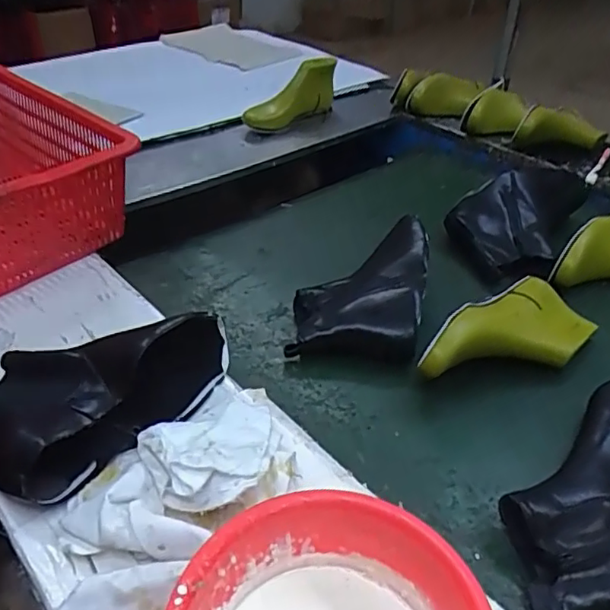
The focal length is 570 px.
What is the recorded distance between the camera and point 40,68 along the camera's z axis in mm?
1516

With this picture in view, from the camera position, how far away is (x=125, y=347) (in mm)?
518

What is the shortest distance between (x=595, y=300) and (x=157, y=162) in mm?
740

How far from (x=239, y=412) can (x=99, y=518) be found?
138mm

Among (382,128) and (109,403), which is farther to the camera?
(382,128)

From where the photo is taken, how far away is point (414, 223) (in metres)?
0.775

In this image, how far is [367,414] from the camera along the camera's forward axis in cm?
60.1

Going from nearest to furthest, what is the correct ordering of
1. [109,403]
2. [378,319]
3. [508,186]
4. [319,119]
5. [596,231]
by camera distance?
1. [109,403]
2. [378,319]
3. [596,231]
4. [508,186]
5. [319,119]

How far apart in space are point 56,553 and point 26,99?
2.202 feet

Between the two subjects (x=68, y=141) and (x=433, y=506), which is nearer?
(x=433, y=506)

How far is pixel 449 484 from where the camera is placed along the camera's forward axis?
53.3 cm

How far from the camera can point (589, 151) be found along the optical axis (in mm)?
1077

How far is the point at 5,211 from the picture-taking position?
0.600 metres

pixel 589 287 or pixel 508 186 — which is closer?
pixel 589 287

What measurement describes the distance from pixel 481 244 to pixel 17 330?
2.022ft

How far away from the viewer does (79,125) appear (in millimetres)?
789

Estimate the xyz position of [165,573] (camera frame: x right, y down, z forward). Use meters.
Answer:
(-0.100, 0.191, 0.408)

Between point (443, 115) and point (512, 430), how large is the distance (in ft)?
2.848

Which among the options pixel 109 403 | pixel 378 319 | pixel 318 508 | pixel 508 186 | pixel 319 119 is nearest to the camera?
pixel 318 508

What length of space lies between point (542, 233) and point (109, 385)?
0.648m

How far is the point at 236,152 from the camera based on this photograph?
105.0 centimetres

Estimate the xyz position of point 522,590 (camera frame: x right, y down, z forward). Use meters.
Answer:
(0.172, 0.225, 0.451)

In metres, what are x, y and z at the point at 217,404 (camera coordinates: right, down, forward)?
(-0.087, 0.098, 0.565)
